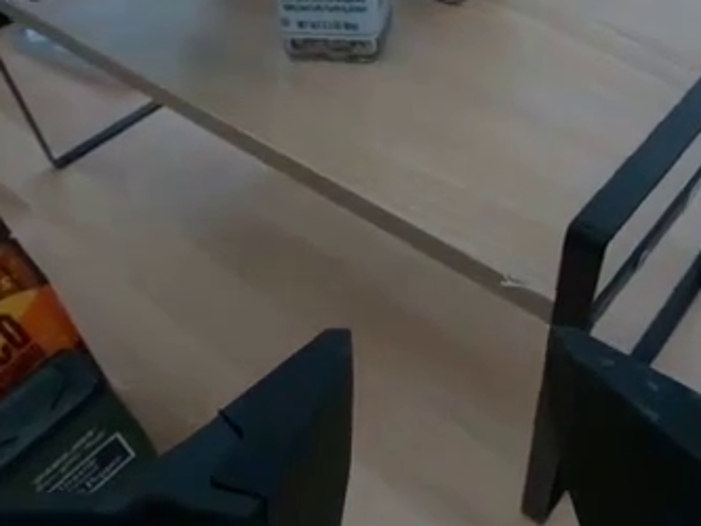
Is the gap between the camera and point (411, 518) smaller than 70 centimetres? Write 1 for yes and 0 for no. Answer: 1
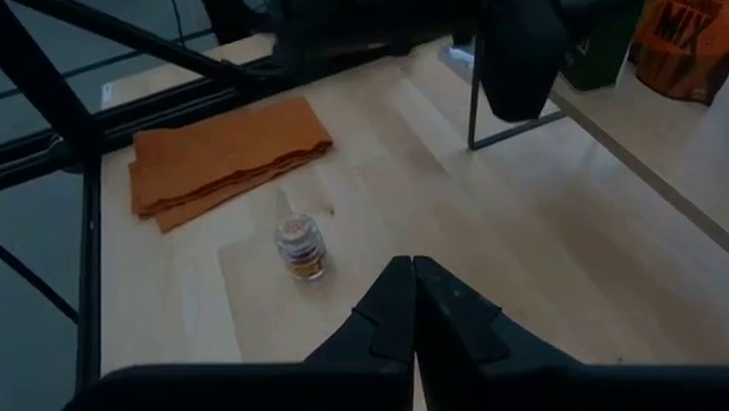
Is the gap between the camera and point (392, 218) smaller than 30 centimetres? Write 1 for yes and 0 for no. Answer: 0
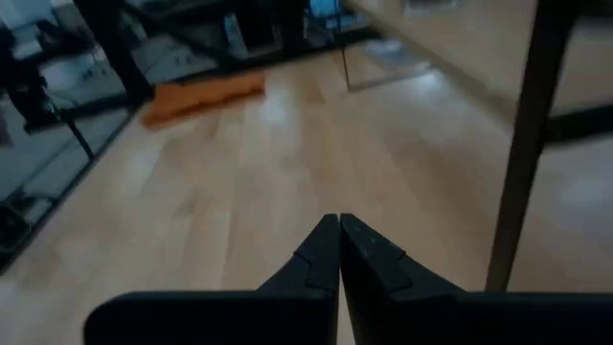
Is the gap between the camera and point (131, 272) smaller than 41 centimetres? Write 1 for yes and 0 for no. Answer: 1
